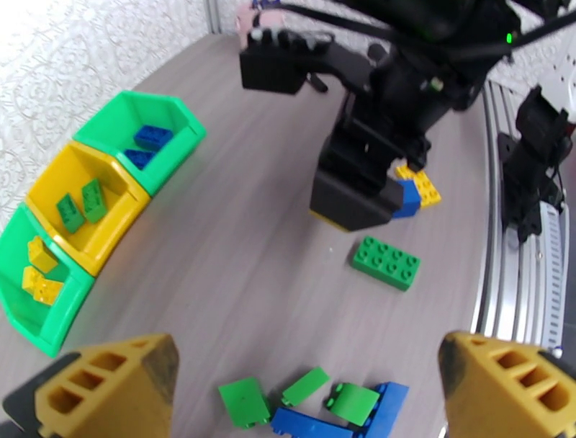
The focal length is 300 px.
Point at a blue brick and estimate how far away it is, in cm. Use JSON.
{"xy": [289, 421], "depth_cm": 19.1}
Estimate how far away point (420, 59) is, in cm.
14.5
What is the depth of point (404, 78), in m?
0.160
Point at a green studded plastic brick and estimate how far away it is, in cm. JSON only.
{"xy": [381, 261], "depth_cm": 28.1}
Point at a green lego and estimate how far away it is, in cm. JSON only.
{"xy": [309, 384], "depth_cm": 20.9}
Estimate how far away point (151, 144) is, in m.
0.391
